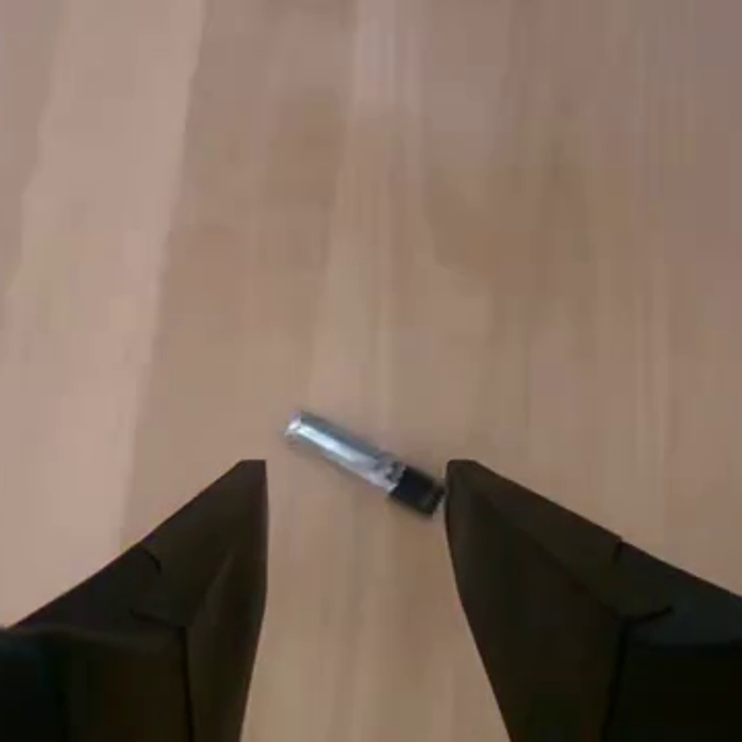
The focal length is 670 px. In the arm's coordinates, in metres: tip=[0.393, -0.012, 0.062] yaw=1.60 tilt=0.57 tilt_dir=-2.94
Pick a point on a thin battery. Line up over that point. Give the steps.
Thin battery: at (413, 487)
Where the gripper would land: (374, 504)
Gap right in the image ≈ 0.010 m
Gap up in the image ≈ 0.004 m
Image right, in the arm's axes = (cos(yaw), sin(yaw)) = (cos(1.60), sin(1.60)) = (-0.029, 1.000)
Image up, in the arm's axes = (-sin(yaw), cos(yaw)) = (-1.000, -0.029)
Move = gap right × image right + gap up × image up = 0.010 × (-0.029, 1.000) + 0.004 × (-1.000, -0.029) = (-0.004, 0.010) m
Target = tip + move = (0.393, -0.012) + (-0.004, 0.010) = (0.389, -0.002) m
Length of the move = √((-0.004)² + 0.010²) = 0.011 m
Lined up already (within 0.02 m)? 0.011 < 0.02, so yes
